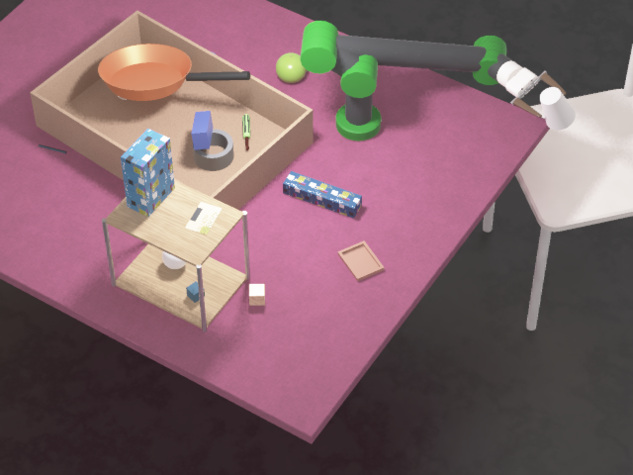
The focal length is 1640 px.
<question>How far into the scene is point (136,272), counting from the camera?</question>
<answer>3.93 m</answer>
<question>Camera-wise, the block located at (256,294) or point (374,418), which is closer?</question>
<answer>the block located at (256,294)</answer>
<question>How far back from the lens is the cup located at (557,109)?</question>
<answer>4.11 m</answer>
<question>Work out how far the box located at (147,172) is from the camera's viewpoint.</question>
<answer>3.65 m</answer>
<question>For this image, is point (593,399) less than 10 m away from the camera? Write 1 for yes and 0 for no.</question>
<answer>1</answer>
